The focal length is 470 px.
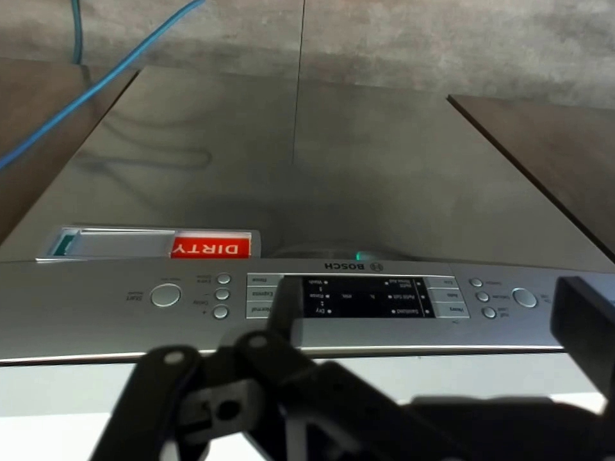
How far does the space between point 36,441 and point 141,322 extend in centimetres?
9.0

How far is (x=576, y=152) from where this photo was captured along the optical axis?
758 millimetres

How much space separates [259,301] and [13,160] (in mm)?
372

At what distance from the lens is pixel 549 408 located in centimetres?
9.0

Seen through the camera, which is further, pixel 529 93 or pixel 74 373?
pixel 529 93

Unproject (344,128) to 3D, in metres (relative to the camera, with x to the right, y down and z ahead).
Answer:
(0.059, -0.158, 0.727)

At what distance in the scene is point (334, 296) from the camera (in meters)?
0.38

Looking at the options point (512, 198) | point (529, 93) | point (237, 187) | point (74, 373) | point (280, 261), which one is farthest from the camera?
point (529, 93)

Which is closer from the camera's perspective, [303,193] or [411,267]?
[411,267]

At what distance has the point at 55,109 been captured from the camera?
0.70 m

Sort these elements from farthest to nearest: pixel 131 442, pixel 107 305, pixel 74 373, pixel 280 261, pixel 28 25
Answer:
pixel 28 25
pixel 280 261
pixel 107 305
pixel 74 373
pixel 131 442

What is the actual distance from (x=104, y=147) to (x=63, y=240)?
20.4 cm

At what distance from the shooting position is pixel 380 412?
8.3cm

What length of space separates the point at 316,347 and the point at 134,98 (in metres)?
0.56

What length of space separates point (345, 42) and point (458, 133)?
365 millimetres

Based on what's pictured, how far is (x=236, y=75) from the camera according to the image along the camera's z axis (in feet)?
3.00

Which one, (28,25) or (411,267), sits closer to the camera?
(411,267)

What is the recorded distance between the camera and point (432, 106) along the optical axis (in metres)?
0.88

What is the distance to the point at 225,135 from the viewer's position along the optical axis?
652 millimetres

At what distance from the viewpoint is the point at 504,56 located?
3.373 ft

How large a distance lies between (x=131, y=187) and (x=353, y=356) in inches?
12.06

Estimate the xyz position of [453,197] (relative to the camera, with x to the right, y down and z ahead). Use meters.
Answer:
(0.179, -0.040, 0.565)

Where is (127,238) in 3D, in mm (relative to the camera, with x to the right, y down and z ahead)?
(-157, 7, 427)
